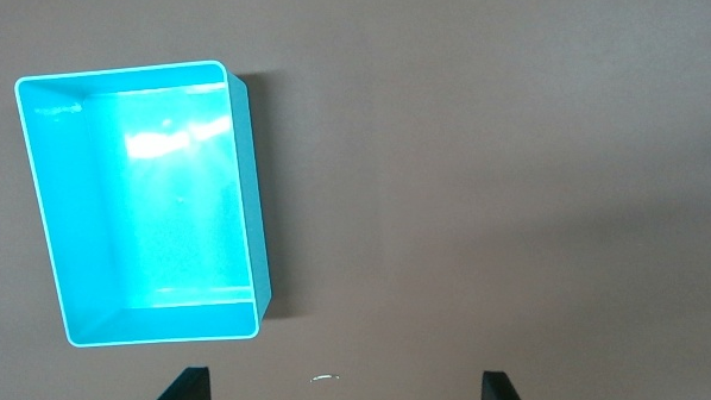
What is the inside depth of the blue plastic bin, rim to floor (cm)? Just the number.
9.3
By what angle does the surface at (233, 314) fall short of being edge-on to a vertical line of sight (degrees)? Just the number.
3
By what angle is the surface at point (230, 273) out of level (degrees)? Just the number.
0
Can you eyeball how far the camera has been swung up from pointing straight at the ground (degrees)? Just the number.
9
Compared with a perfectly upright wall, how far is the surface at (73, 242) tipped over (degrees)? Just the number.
5
